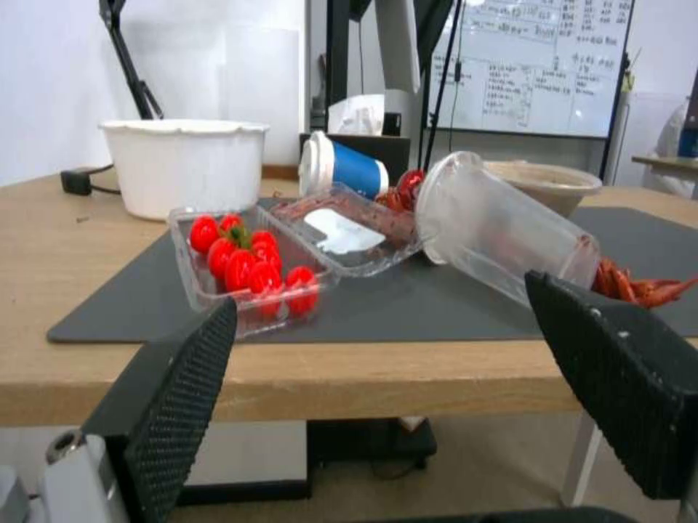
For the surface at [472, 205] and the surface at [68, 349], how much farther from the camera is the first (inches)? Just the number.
3.4
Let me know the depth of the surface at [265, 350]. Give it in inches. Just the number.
8.7
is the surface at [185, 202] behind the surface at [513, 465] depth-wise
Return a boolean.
false
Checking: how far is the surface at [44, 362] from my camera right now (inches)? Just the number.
7.9
